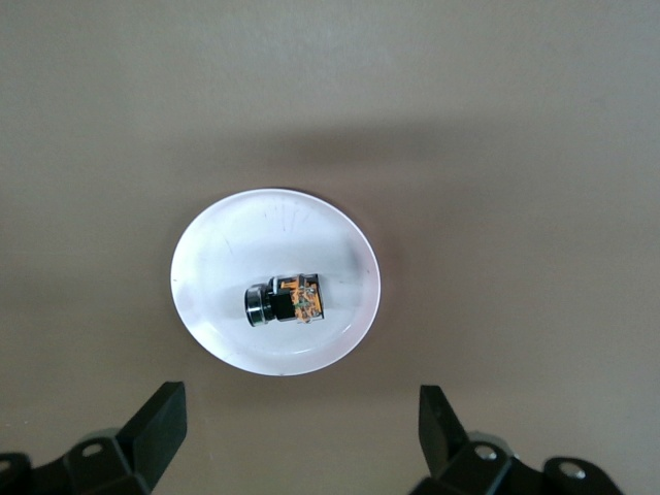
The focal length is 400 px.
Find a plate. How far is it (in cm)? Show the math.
Location: (260, 234)
Edges: (171, 282), (380, 282)
Apparent size = 380 - 171 = 209 px
Actual size ≈ 18.5 cm
Distance from the camera = focal length * actual size / apparent size = 400 * 18.5 / 209 = 35.4 cm
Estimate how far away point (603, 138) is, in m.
0.326
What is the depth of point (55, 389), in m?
0.415
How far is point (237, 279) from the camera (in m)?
0.367
